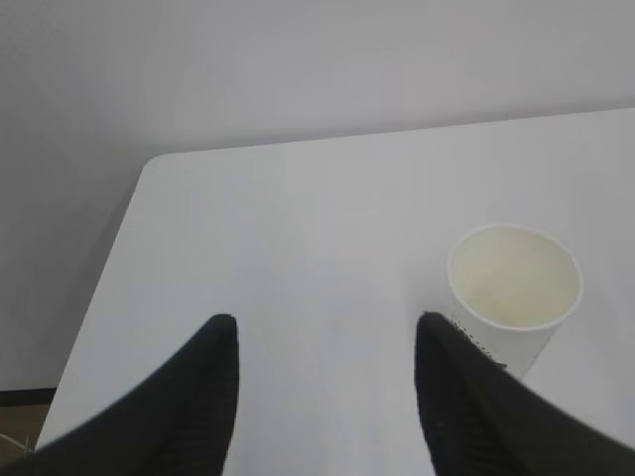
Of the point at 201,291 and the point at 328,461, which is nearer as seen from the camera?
the point at 328,461

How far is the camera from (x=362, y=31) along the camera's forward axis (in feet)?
1.833

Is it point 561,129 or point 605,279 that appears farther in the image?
point 561,129

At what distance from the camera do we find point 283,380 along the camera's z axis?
0.414m

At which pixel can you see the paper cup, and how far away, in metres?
(513, 294), 0.396 metres

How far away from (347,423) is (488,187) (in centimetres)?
30.5

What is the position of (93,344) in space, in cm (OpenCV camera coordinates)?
(-21.0, 11.5, 46.1)

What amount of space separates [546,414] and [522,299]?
0.345 metres

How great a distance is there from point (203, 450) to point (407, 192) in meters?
0.487

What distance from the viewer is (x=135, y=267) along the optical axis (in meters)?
0.524

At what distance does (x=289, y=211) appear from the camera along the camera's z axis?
556mm

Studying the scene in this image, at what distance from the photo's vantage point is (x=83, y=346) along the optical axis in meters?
0.461

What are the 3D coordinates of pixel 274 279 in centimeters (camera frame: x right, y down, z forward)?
(-4.4, 5.8, 49.0)

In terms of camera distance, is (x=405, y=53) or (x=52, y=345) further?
(x=52, y=345)

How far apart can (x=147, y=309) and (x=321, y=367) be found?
7.34 inches

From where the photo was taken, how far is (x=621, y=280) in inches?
17.49

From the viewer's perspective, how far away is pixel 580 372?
39.1 cm

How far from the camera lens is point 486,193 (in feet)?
1.767
